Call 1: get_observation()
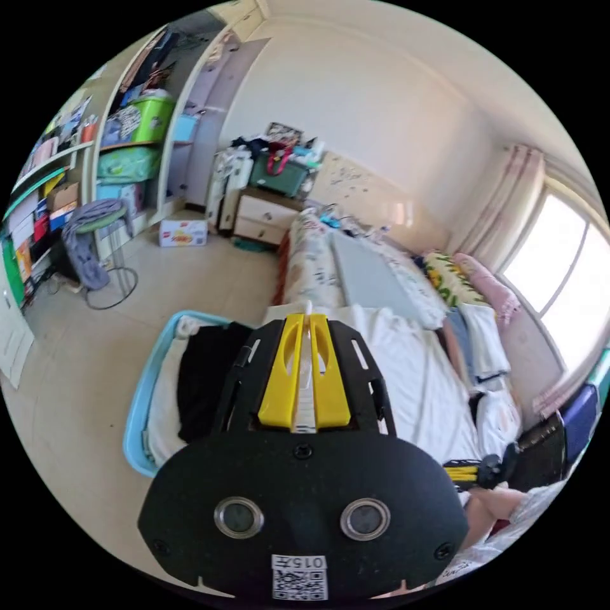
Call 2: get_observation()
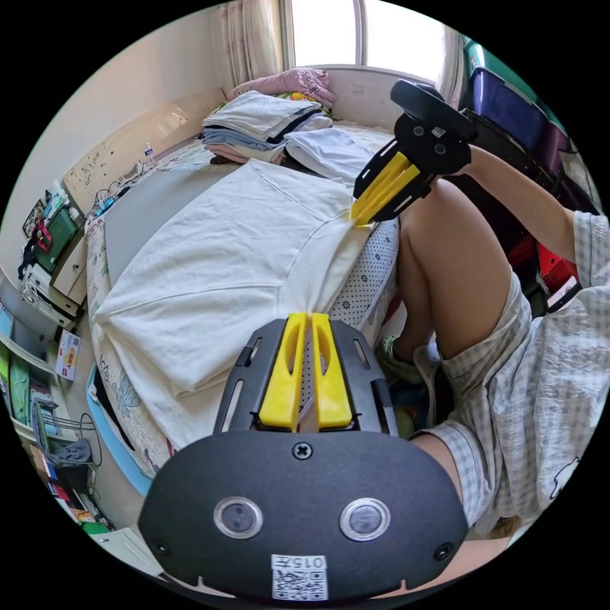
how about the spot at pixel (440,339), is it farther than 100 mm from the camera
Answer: yes
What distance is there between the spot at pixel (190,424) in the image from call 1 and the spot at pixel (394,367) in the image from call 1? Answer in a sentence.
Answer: A string stretched from the spot at pixel (190,424) in the image from call 1 to the spot at pixel (394,367) in the image from call 1 would measure 520 mm.
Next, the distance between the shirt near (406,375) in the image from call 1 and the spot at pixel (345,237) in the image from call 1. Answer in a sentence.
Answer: Going straight from the shirt near (406,375) in the image from call 1 to the spot at pixel (345,237) in the image from call 1 covers 986 mm.
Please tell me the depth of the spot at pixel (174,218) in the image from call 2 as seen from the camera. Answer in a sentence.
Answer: The range from the camera to the spot at pixel (174,218) in the image from call 2 is 252 mm.
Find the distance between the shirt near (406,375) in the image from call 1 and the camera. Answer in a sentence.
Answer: The shirt near (406,375) in the image from call 1 is at a depth of 412 mm.
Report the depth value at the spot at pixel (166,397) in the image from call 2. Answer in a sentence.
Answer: Measured from the camera, the spot at pixel (166,397) in the image from call 2 is 144 mm away.
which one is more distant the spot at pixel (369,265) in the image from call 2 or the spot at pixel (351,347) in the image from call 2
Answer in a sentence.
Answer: Between the spot at pixel (369,265) in the image from call 2 and the spot at pixel (351,347) in the image from call 2, the object deeper in the scene is the spot at pixel (369,265) in the image from call 2.
